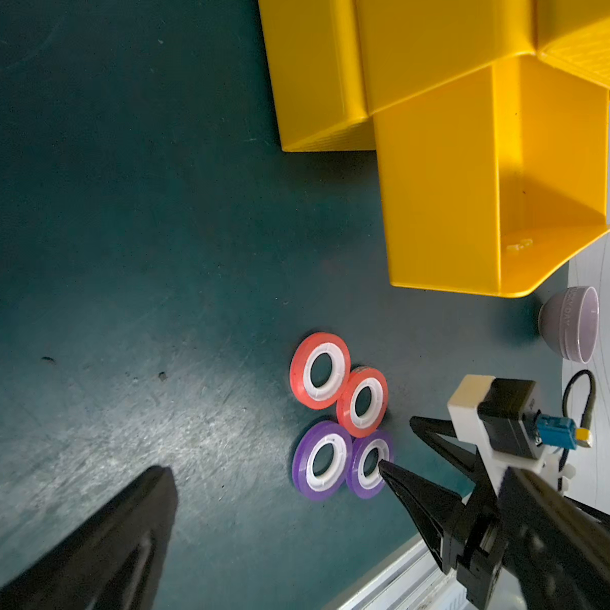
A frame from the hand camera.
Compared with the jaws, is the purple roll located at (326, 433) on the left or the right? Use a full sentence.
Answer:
With respect to the fingers, the purple roll located at (326, 433) is located on the left.
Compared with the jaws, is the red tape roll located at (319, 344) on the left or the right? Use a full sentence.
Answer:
With respect to the fingers, the red tape roll located at (319, 344) is located on the left.
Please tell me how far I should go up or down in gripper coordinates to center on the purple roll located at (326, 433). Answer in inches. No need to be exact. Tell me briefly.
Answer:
You'd move 4 in down.
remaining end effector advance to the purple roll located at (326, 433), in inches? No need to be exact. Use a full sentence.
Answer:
The approach depth from the fingertips to the purple roll located at (326, 433) is about 5 in.
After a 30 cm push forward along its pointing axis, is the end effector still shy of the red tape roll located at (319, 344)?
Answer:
No
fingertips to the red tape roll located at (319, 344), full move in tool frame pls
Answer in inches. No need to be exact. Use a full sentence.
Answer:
Move 1 in to the left, 2 in down and 5 in forward.
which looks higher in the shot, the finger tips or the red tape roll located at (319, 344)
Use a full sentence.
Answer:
In the shot, the red tape roll located at (319, 344) appears higher than the finger tips.
